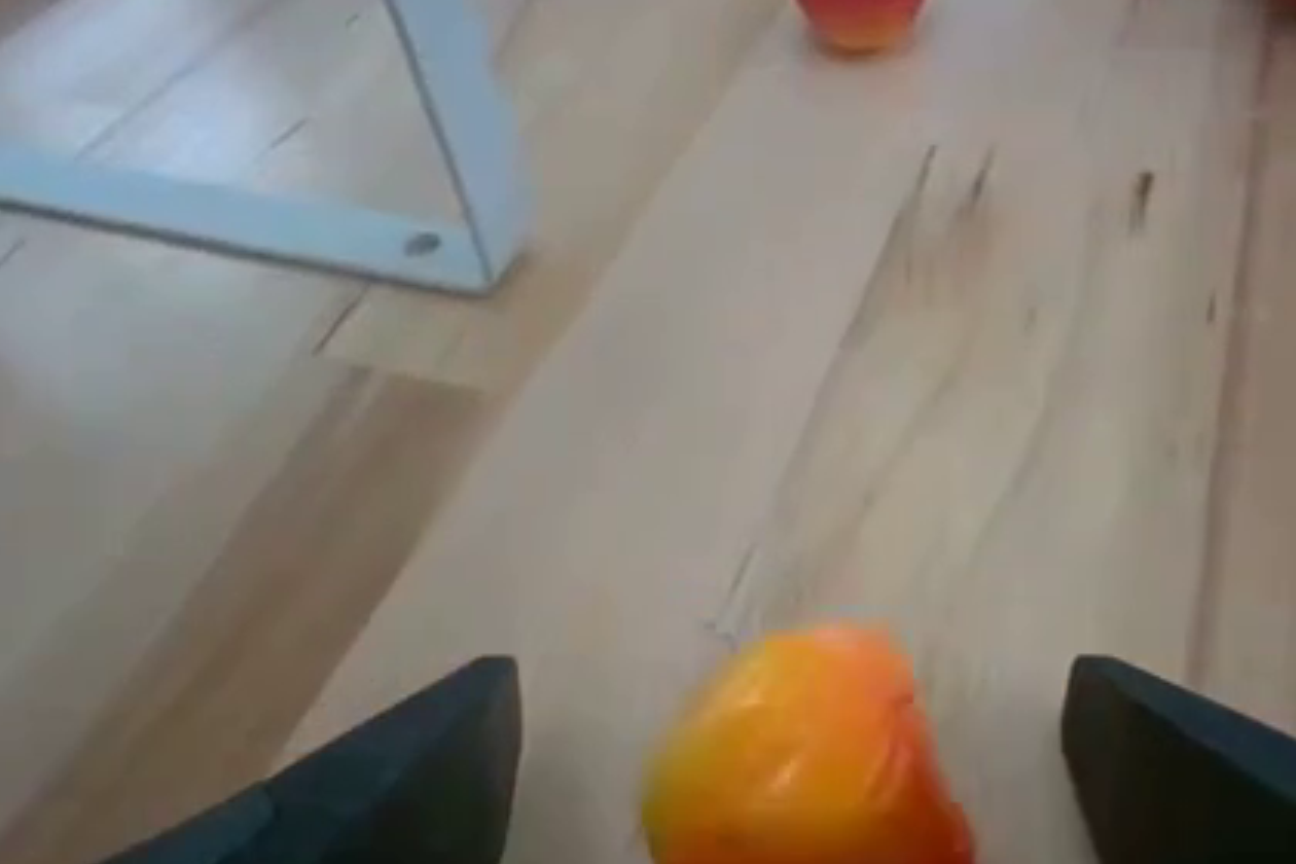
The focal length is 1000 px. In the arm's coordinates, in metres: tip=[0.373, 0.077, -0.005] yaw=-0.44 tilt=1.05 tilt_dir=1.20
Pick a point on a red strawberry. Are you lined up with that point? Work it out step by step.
Red strawberry: pixel (856, 13)
Where the gripper would land if it went straight down: (814, 703)
Gap right in the image ≈ 0.017 m
Gap up in the image ≈ 0.147 m
Image right, in the arm's axes = (cos(yaw), sin(yaw)) = (cos(-0.44), sin(-0.44)) = (0.905, -0.426)
Image up, in the arm's axes = (-sin(yaw), cos(yaw)) = (0.426, 0.905)
Move = gap right · image right + gap up · image up = 0.017 · (0.905, -0.426) + 0.147 · (0.426, 0.905) = (0.078, 0.126) m
Target = tip + move = (0.373, 0.077) + (0.078, 0.126) = (0.451, 0.203) m
Distance to move = √(0.078² + 0.126²) = 0.148 m
Lined up (within 0.02 m)? 0.148 ≥ 0.02, so no
